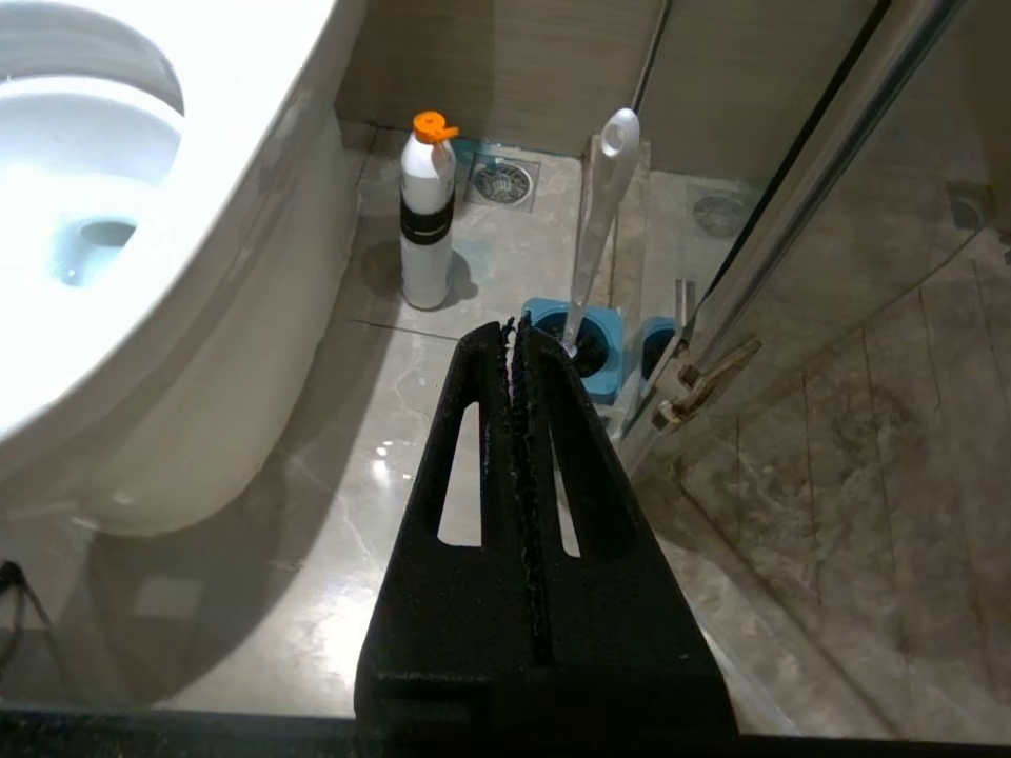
Input: The white cleaner bottle width? Tell me briefly.
Output: Somewhere near 5.7 centimetres.
Input: Need depth of the white cleaner bottle from the camera. Tell me briefly.
Output: Somewhere near 67.9 centimetres.
